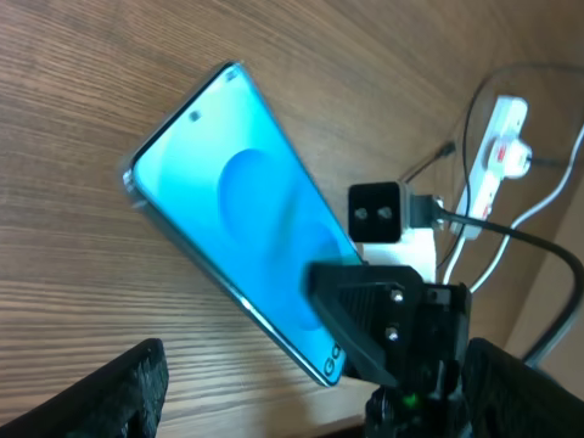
Would the hand remain short of the phone following a 30 millimeters forward move along its axis? (Y/N)

Y

Before approaching the phone, how far must I move horizontally and vertically to be lined up?

Left by 35 millimeters, up by 21 millimeters

